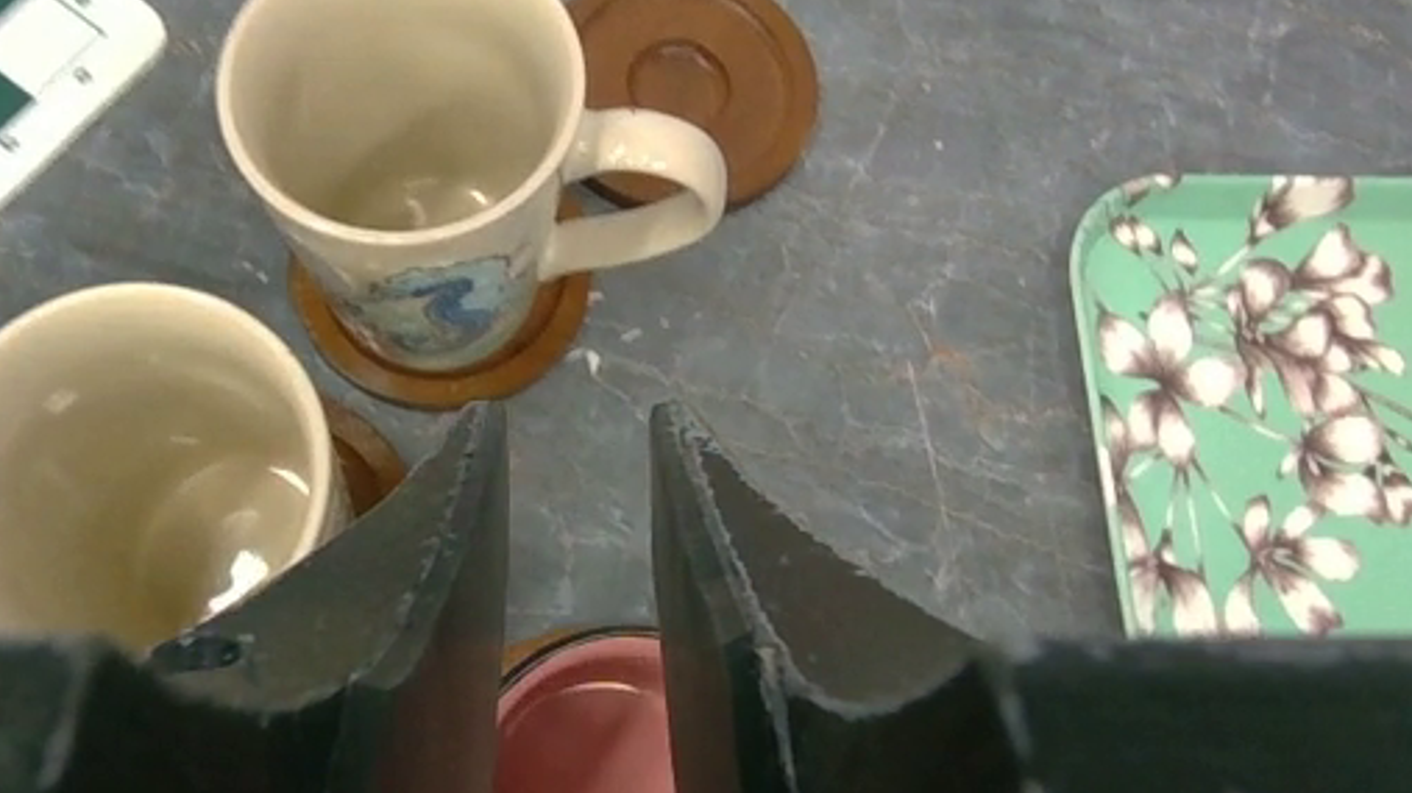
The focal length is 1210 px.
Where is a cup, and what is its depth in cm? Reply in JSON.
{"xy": [413, 132], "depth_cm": 36.2}
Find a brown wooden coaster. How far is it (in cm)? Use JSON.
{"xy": [527, 354], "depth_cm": 42.6}
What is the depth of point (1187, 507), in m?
0.427
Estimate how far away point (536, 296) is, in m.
0.427
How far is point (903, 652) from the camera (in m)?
0.074
